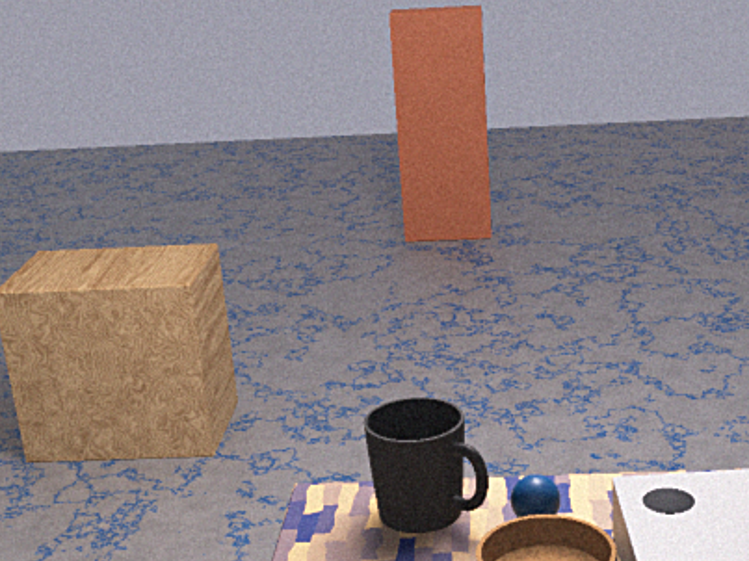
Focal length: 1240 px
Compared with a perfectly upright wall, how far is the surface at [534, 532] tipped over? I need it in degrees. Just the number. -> 8
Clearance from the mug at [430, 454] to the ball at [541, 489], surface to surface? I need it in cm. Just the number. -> 2.2
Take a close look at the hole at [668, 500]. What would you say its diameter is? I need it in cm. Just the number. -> 3.9
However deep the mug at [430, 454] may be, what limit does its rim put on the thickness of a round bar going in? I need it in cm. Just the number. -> 7.5
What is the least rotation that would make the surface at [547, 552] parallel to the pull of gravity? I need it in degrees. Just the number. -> 87
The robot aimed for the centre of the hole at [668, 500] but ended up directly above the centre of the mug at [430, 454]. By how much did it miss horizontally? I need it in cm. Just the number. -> 20.7
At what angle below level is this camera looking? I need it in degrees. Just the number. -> 20
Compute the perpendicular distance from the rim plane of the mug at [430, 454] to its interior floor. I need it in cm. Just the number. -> 7.8
